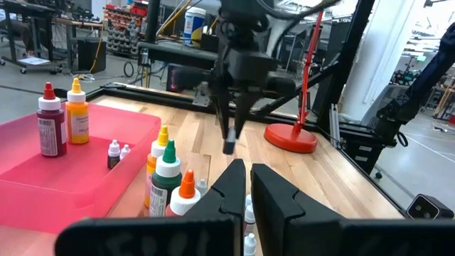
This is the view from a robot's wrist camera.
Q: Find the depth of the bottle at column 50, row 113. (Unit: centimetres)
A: approx. 37 centimetres
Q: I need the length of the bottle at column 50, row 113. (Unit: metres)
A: approx. 0.12 metres
